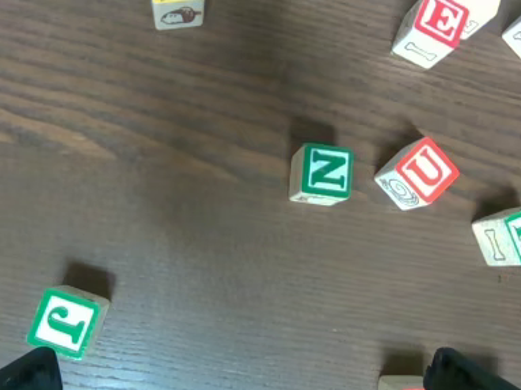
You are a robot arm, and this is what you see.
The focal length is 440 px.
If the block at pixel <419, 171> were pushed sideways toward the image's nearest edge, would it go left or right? Right.
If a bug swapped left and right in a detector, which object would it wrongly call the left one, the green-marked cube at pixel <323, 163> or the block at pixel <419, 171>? The block.
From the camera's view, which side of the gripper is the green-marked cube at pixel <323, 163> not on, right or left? Left.
